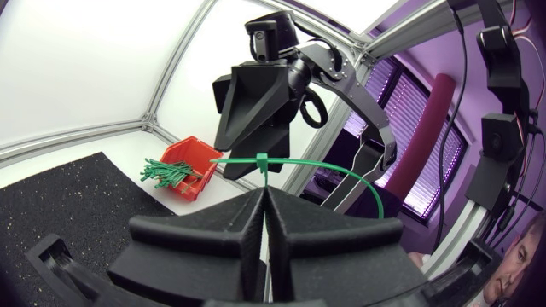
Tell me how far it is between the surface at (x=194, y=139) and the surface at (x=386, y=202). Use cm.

104.4 cm

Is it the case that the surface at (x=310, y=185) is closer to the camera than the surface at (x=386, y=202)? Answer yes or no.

no

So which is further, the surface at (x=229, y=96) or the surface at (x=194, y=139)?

the surface at (x=194, y=139)

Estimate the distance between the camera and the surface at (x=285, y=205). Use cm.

7.0 cm

